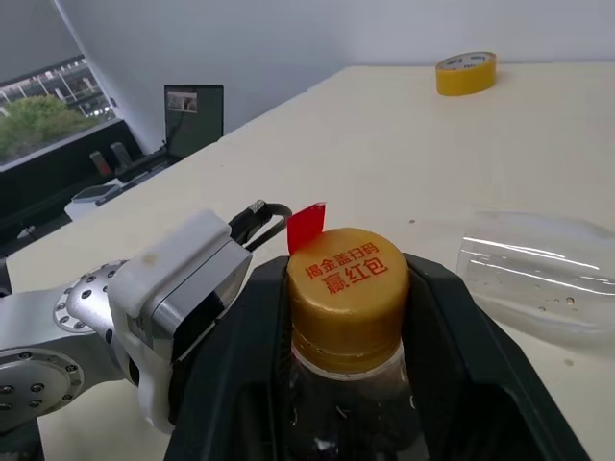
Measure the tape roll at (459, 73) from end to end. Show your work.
True size ≈ 8.5 cm
Edges: (437, 75), (495, 72)
Apparent size = √((495 - 437)² + (75 - 72)²) = 58 px
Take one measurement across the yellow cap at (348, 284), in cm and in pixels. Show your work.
True size ≈ 3.4 cm
Edges: (344, 229), (356, 371)
Apparent size = √((356 - 344)² + (371 - 229)²) = 143 px
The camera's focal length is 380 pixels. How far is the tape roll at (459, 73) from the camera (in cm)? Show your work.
Distance = focal length · true size / apparent size = 380 · 8.5 / 58 = 55.7 cm
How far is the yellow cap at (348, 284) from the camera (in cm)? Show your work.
Distance = focal length · true size / apparent size = 380 · 3.4 / 143 = 9.0 cm
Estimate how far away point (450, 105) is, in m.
0.590
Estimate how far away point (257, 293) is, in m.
0.075
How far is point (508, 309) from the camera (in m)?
0.257
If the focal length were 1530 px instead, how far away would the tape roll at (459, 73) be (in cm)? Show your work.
Distance = focal length · true size / apparent size = 1530 · 8.5 / 58 = 224.2 cm
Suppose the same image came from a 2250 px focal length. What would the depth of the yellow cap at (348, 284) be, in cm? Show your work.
Distance = focal length · true size / apparent size = 2250 · 3.4 / 143 = 53.5 cm
